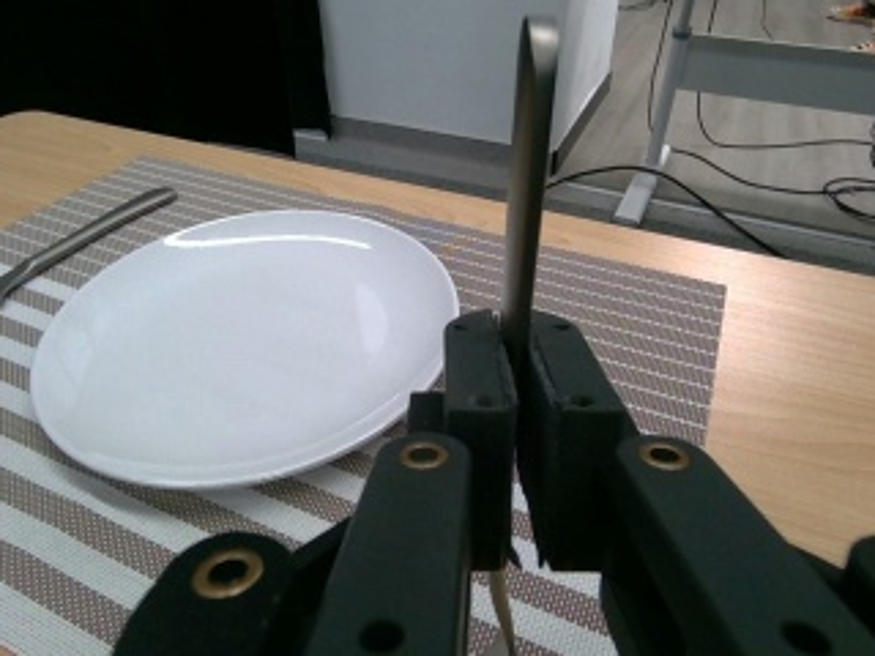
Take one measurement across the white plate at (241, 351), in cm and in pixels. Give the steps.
Real size ≈ 19.4 cm
Edge pixels: (37, 406), (454, 293)
Apparent size = √((454 - 37)² + (406 - 293)²) = 432 px
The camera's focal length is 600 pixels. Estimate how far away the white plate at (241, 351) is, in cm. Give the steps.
Distance from the camera = focal length · real size / apparent size = 600 · 19.4 / 432 = 26.9 cm
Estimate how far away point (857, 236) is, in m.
1.516
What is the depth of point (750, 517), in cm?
6.0
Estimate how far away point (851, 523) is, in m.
0.227
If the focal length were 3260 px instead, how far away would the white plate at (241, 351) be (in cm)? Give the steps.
Distance from the camera = focal length · real size / apparent size = 3260 · 19.4 / 432 = 146.4 cm
